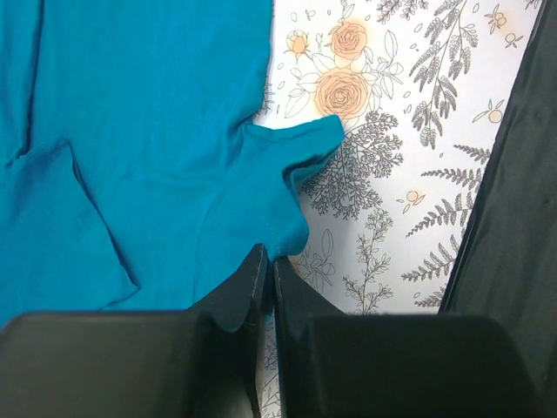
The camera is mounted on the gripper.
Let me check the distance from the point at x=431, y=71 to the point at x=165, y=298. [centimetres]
27.0 centimetres
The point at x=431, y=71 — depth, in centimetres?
23.5 centimetres
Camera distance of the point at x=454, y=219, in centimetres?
22.8 centimetres
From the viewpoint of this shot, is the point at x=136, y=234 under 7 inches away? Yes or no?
no
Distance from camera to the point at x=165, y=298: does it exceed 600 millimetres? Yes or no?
no
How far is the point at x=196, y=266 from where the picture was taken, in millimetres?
276 millimetres
